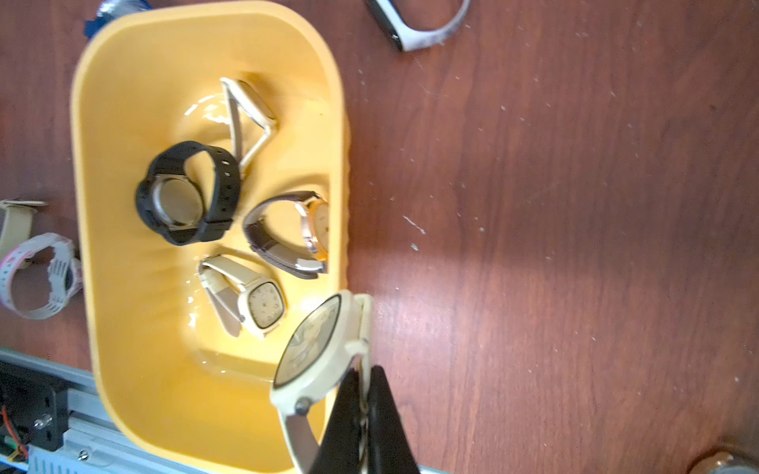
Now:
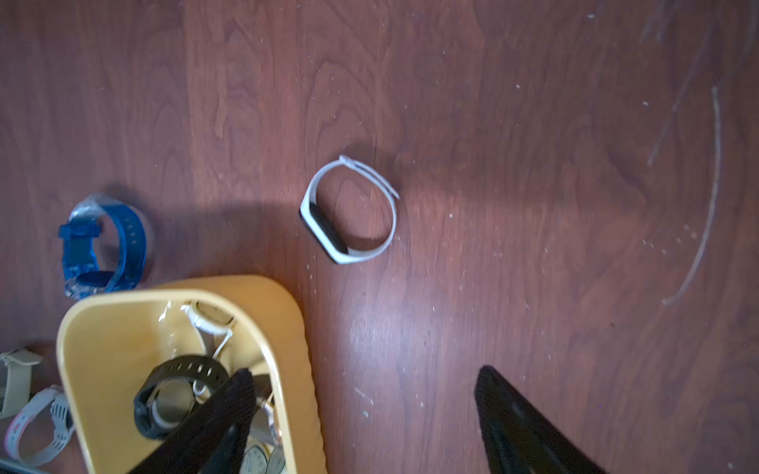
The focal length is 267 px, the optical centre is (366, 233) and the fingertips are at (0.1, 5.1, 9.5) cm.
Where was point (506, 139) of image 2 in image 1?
out of view
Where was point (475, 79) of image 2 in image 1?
out of view
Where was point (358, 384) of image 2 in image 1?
[408, 211]
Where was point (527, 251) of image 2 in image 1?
[615, 29]
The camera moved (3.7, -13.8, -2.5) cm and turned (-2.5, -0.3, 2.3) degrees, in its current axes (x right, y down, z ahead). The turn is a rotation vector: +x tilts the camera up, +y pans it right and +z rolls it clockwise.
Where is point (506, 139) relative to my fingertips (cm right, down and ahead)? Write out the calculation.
Same point in image 1: out of view, so can't triangulate
Depth: about 16.9 cm
Right of the camera: about 8.9 cm
Down from the camera: about -5.5 cm
From the fingertips = (right, down, depth) - fingertips = (8.9, -5.5, 16.9) - (0.1, 5.1, 9.5) = (8.8, -10.6, 7.4) cm
If I closed now, would that point be between the fingertips? no
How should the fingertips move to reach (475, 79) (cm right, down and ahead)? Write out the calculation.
Same point in image 1: out of view, so can't triangulate
Depth: about 16.6 cm
Right of the camera: about 6.8 cm
Down from the camera: about -8.9 cm
From the fingertips = (right, down, depth) - fingertips = (6.8, -8.9, 16.6) - (0.1, 5.1, 9.5) = (6.7, -14.0, 7.1) cm
If I closed now, would that point be between the fingertips? no
